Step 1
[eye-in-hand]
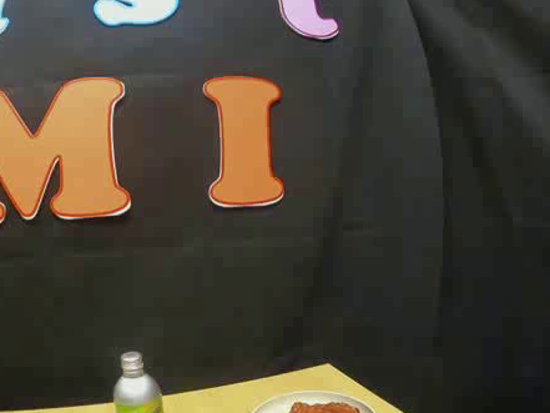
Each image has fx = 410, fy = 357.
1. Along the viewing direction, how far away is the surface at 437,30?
The surface at 437,30 sits about 882 millimeters away.
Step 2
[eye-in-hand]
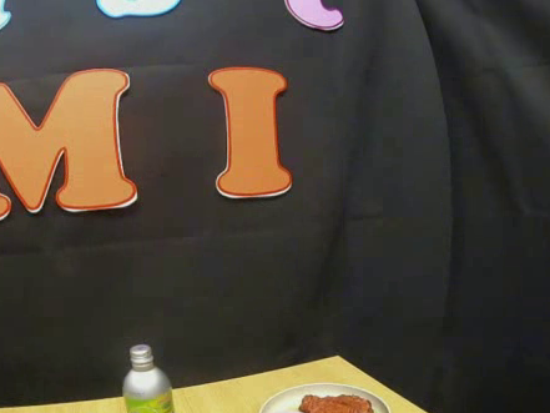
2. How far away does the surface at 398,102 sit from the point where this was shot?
It's roughly 896 millimeters from the lens.
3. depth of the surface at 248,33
That's 808 millimeters.
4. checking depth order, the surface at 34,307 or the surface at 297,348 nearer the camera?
The surface at 34,307, I think.
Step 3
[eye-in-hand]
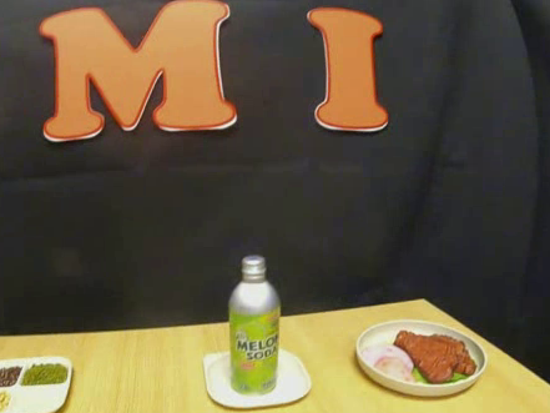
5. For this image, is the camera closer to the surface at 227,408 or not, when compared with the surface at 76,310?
Yes
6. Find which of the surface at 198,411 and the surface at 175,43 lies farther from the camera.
It's the surface at 175,43.
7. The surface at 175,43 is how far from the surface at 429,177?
I'd say 588 millimeters.
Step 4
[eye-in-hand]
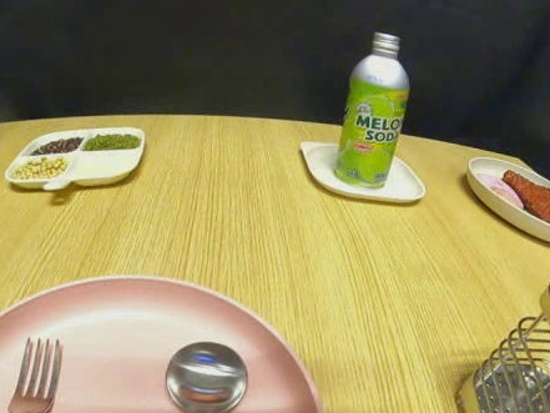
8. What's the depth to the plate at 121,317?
It's 234 millimeters away.
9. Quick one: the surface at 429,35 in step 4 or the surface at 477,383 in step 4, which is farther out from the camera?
The surface at 429,35 in step 4 is further away.
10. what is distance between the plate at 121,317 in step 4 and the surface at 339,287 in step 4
Somewhere around 161 millimeters.
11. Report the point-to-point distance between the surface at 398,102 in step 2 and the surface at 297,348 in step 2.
Approximately 673 millimeters.
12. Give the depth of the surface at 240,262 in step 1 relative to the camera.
Roughly 804 millimeters from the viewpoint.
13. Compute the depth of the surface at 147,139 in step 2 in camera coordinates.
I'd say 737 millimeters.
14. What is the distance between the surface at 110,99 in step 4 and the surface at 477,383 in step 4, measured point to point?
It's about 767 millimeters.
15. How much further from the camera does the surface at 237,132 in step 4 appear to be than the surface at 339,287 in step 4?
Just about 295 millimeters.
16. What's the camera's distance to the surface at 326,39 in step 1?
Its depth is about 905 millimeters.
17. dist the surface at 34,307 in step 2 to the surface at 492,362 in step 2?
My estimate is 992 millimeters.
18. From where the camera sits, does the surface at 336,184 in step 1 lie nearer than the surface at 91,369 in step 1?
No
